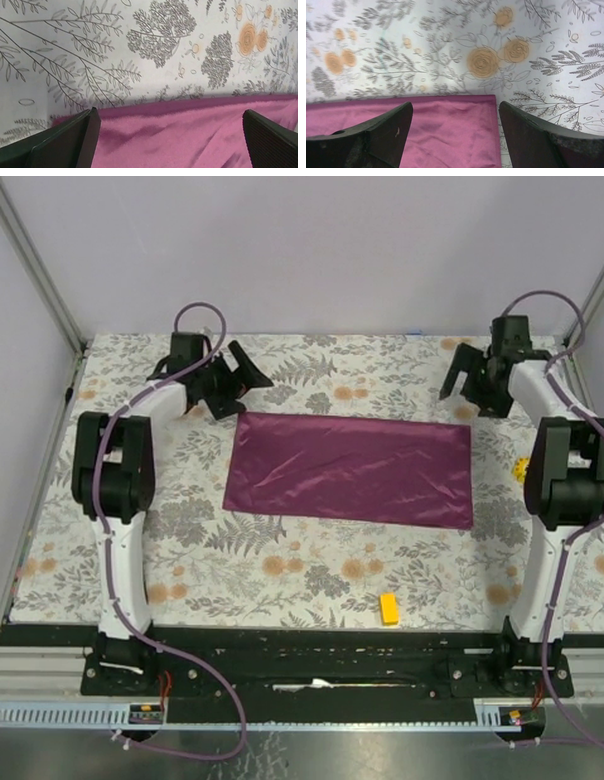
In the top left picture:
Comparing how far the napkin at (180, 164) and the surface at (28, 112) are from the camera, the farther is the napkin at (180, 164).
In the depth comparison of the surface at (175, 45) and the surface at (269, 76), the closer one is the surface at (175, 45).
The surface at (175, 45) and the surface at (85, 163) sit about 125 millimeters from each other.
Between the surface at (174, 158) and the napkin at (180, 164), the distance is 15 millimeters.
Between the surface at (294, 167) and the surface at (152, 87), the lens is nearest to the surface at (294, 167).
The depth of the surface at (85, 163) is 130 millimeters.
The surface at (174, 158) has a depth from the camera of 240 millimeters.
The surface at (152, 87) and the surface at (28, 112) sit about 94 millimeters from each other.
